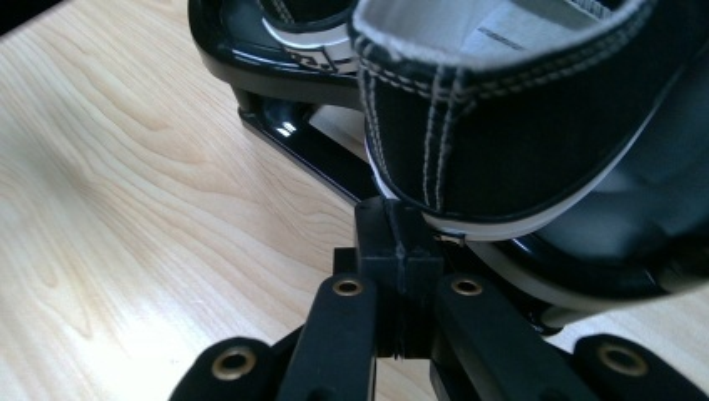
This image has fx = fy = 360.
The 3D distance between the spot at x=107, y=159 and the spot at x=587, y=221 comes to thirty-three centimetres.
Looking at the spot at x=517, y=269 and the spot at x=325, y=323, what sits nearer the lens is the spot at x=325, y=323.
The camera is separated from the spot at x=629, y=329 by twenty-one centimetres.
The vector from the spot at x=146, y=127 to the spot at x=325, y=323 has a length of thirty centimetres.
